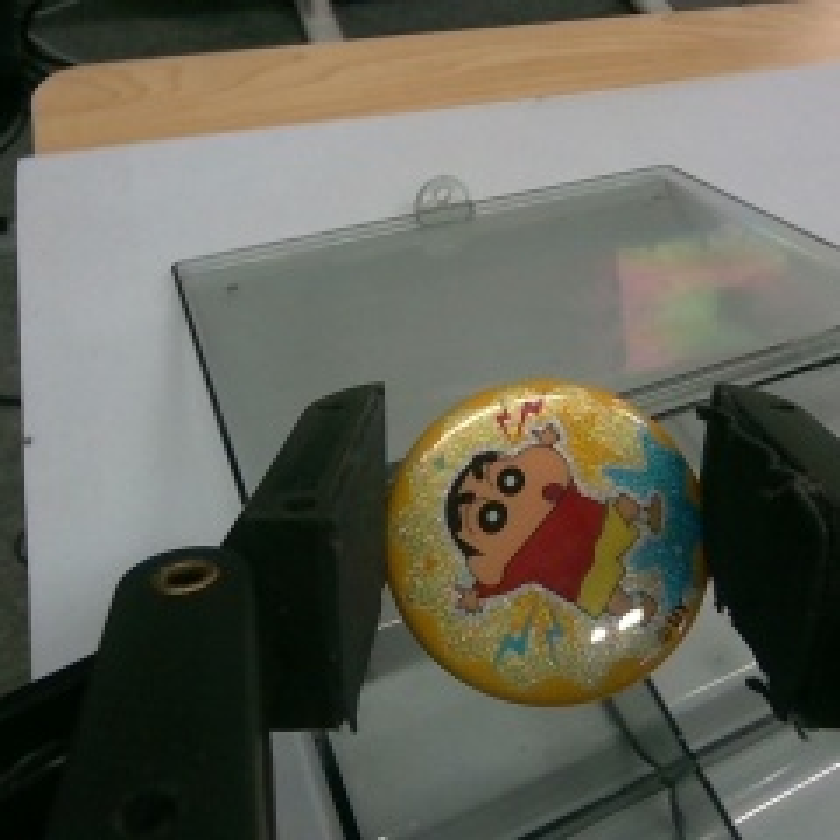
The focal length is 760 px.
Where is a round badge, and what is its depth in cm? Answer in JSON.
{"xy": [544, 519], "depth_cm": 8.8}
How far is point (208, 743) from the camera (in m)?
0.052
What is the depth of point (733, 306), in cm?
25.3
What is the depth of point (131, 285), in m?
0.236
